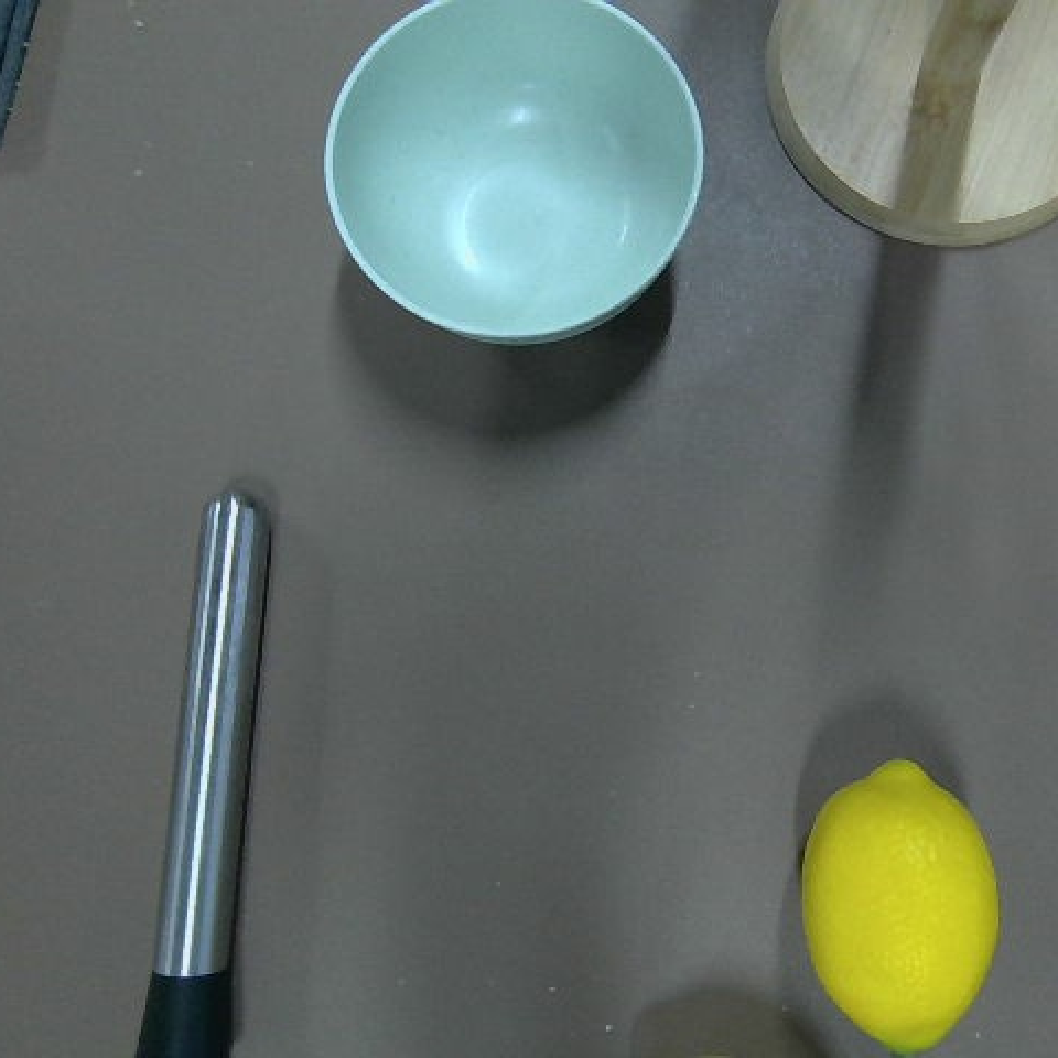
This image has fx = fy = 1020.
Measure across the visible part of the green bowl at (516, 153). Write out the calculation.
True size: about 13.2 cm
Edges: (325, 171), (702, 171)
Size in pixels = 702 - 325 = 377 px
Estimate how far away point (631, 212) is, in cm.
40.2
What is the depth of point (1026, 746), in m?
0.384
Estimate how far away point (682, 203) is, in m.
0.364
